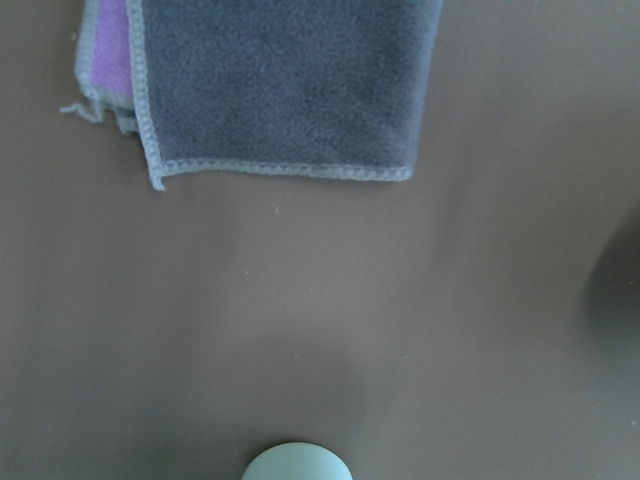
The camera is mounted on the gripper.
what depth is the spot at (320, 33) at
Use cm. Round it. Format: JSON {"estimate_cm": 17}
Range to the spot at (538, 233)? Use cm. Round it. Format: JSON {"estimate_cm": 20}
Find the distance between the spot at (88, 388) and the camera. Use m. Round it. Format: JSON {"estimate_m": 0.22}
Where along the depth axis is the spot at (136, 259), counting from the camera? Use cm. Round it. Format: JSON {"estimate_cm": 20}
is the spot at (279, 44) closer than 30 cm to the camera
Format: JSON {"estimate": true}
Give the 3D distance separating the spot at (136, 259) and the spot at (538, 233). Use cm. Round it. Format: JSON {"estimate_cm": 18}
